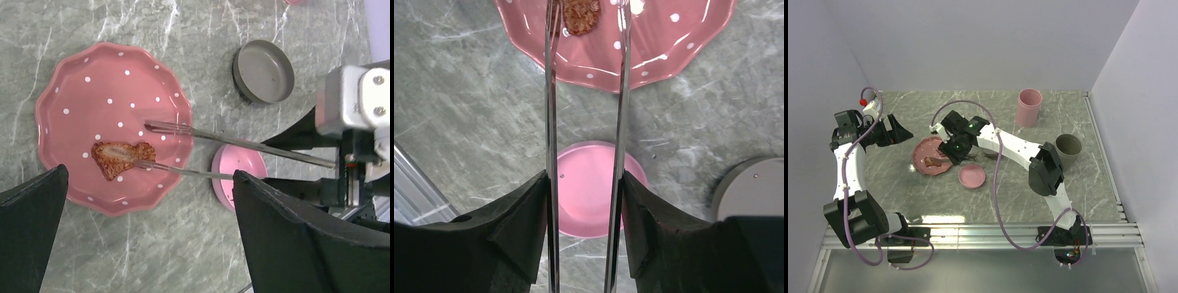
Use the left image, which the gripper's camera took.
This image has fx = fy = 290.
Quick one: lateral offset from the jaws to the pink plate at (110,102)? Left by 2.1 in
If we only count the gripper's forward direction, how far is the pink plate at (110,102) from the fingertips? 6.6 in
